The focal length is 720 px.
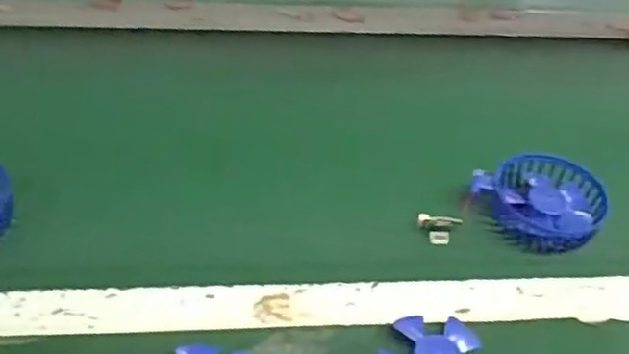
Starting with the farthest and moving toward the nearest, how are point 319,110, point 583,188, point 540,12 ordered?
point 319,110 > point 540,12 > point 583,188

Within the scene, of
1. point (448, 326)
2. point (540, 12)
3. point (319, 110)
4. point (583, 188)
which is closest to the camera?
point (448, 326)

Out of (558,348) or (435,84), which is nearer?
(558,348)

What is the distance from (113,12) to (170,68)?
0.091m

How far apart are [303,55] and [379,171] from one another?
0.180 m

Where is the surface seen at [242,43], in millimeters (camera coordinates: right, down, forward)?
(-83, -153, 824)

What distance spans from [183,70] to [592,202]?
470 millimetres

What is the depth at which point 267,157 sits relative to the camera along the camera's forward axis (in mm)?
893

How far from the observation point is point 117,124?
81.7 centimetres

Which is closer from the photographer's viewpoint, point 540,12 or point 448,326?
point 448,326

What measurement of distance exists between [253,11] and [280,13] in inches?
1.16

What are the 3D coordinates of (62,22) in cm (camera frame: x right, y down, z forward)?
(-27.1, -16.5, 76.8)

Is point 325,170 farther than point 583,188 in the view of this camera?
Yes

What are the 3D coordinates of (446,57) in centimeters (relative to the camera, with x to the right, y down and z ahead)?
(15.4, -14.0, 83.8)

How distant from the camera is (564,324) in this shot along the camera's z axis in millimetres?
502

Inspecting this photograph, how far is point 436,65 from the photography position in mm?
847

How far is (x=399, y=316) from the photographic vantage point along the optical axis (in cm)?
49.7

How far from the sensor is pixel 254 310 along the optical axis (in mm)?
495

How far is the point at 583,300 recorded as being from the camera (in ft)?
1.688

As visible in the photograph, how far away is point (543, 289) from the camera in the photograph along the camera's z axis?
522mm

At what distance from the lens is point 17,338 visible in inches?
18.44

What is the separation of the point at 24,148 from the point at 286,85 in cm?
30.6

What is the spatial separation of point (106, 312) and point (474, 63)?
1.738 ft
